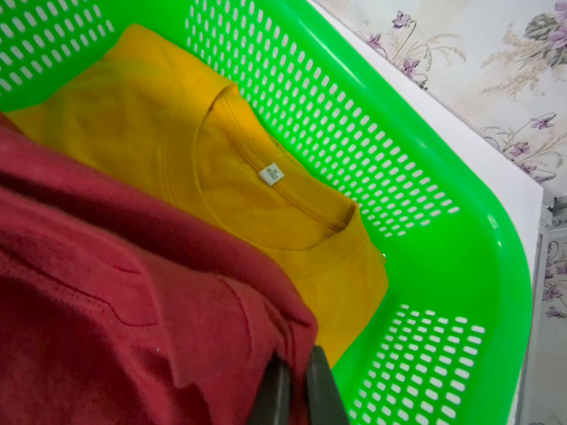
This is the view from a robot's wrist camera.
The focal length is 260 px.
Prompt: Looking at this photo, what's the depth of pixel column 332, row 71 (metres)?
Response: About 0.178 m from the camera.

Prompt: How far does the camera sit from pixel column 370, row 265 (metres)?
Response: Depth: 0.245 m.

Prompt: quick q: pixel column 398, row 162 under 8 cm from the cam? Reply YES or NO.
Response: NO

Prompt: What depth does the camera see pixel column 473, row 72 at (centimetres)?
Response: Roughly 31.5 cm.

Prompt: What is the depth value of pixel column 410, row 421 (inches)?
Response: Looks like 6.4 in.

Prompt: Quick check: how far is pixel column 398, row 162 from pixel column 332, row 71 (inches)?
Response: roughly 3.0 in

